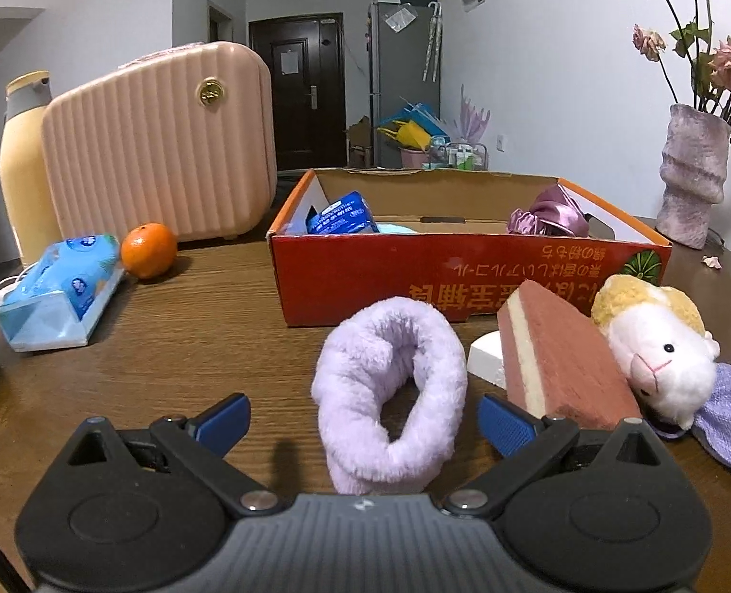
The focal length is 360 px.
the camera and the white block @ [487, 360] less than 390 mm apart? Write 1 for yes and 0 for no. 1
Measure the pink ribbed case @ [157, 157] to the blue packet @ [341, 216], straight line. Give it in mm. 233 mm
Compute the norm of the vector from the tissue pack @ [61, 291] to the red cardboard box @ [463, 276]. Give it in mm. 304 mm
